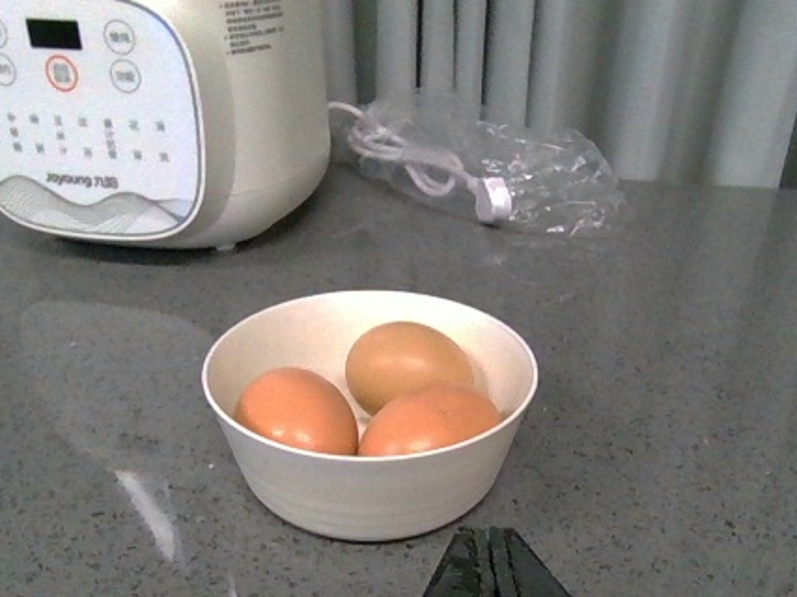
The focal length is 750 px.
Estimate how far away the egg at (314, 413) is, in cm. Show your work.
Physical span ≈ 4.2 cm
Opposite edges: (245, 390), (356, 427)
Span in pixels = sqrt((356 - 245)^2 + (427 - 390)^2) = 117 px
Depth = focal length * physical span / span in pixels = 750 * 4.2 / 117 = 26.9 cm
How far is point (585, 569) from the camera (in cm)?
24.8
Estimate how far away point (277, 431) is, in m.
0.247
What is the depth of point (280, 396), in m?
0.257
